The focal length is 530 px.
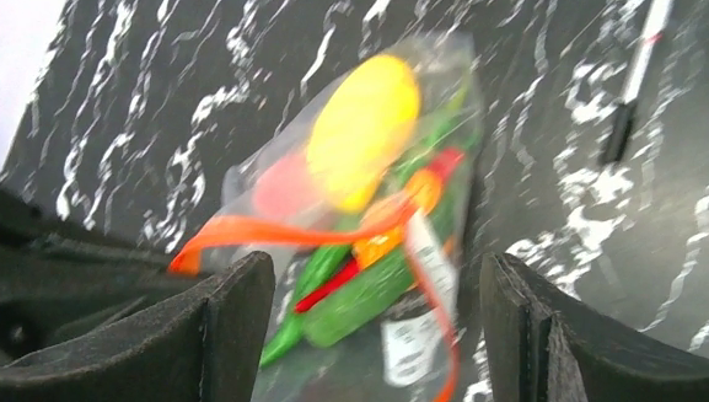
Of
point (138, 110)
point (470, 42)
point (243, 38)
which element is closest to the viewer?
point (470, 42)

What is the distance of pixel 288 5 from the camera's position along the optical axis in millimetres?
478

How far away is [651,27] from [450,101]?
144 mm

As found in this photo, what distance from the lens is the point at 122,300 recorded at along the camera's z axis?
22.6 cm

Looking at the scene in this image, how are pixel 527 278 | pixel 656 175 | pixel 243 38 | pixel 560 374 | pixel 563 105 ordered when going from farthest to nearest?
pixel 243 38 → pixel 563 105 → pixel 656 175 → pixel 527 278 → pixel 560 374

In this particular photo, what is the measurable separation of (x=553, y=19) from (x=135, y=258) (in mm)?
311

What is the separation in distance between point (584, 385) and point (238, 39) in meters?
0.482

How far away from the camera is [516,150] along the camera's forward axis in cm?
37.1

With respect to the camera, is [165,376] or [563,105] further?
[563,105]

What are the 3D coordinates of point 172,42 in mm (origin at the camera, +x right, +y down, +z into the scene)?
(-176, -155, 538)

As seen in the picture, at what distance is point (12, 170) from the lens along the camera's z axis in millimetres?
632

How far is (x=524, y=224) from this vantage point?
364 millimetres

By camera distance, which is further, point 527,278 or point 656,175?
point 656,175

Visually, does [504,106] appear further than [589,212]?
Yes

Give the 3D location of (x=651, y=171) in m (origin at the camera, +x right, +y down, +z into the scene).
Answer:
(0.194, -0.019, 0.329)

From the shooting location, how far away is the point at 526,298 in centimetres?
10.2

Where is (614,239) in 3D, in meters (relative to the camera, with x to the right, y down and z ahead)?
(0.172, 0.025, 0.335)

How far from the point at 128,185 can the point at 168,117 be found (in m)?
0.079

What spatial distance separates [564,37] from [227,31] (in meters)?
0.304

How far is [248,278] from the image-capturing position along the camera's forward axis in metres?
0.130

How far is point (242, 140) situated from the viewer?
48.5 centimetres

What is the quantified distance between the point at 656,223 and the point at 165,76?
0.454m

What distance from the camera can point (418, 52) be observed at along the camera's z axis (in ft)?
1.360
